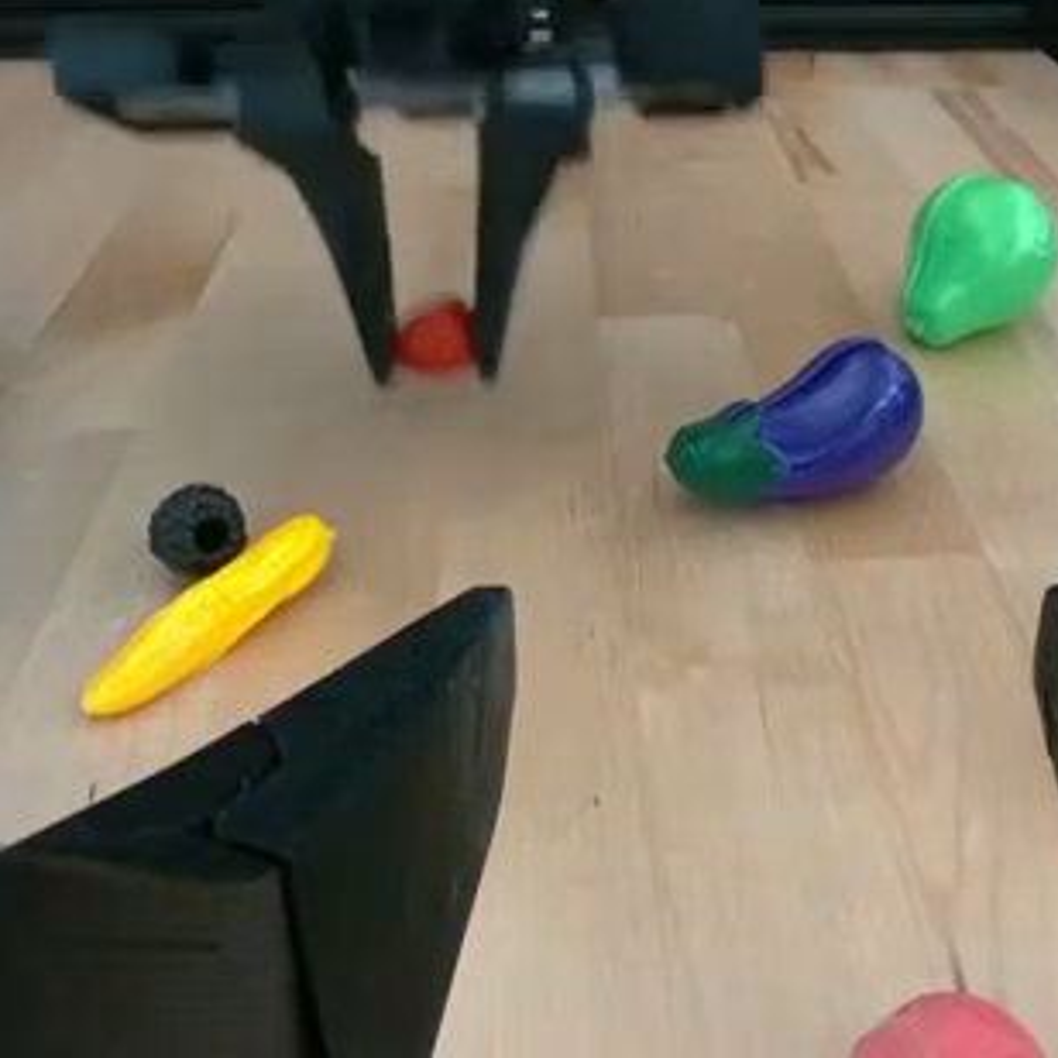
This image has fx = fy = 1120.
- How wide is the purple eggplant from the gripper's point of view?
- 3.0 centimetres
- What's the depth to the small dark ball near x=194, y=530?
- 26.5 centimetres
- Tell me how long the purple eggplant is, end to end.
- 6.6 centimetres
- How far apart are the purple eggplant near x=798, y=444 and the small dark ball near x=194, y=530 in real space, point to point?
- 15.0 centimetres
